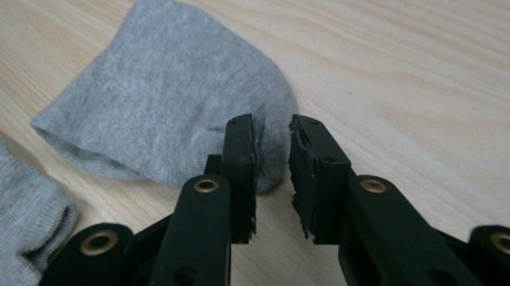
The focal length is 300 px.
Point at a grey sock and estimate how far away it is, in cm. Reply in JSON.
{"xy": [178, 76], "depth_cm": 12.0}
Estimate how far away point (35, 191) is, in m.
0.120
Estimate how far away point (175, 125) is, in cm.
11.5
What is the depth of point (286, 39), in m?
0.151
